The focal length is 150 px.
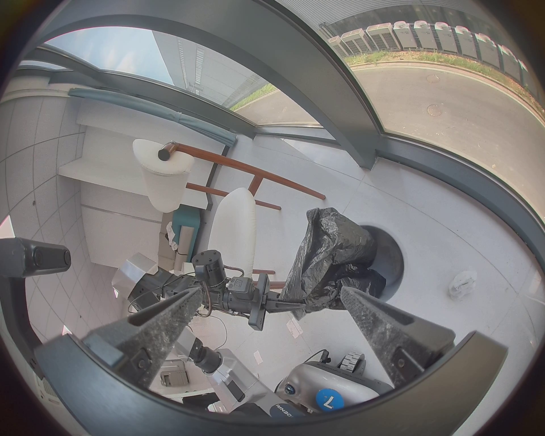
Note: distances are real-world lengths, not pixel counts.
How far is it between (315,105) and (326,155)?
0.49 meters

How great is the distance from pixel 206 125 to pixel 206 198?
1.25 meters

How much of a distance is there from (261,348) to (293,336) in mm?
378

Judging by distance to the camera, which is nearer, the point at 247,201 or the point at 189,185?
the point at 247,201

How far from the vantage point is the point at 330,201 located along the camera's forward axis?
696 millimetres

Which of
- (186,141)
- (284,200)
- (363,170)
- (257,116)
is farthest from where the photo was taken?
(186,141)

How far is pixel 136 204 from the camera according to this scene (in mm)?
2378

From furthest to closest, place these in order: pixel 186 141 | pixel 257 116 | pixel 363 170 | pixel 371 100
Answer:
pixel 186 141 → pixel 257 116 → pixel 363 170 → pixel 371 100

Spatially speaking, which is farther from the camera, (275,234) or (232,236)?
(275,234)

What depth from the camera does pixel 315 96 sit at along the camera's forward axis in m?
0.30

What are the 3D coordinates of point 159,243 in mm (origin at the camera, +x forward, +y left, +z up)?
(2987, 2701, -617)

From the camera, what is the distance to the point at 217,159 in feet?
1.38

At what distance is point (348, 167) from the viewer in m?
0.64

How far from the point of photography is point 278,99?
70.9 cm

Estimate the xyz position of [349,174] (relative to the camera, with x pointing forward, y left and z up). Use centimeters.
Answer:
(63.1, -36.9, 20.7)

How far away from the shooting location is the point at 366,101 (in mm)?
350

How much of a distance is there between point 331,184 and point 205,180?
2.76 metres

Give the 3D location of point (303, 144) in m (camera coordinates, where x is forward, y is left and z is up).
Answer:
(0.932, -0.217, 0.504)

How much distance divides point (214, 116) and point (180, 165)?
148.1 cm

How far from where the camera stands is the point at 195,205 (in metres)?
2.45

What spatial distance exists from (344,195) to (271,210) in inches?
21.99

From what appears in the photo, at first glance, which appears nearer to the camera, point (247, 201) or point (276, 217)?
point (247, 201)

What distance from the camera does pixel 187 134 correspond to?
2.00 metres
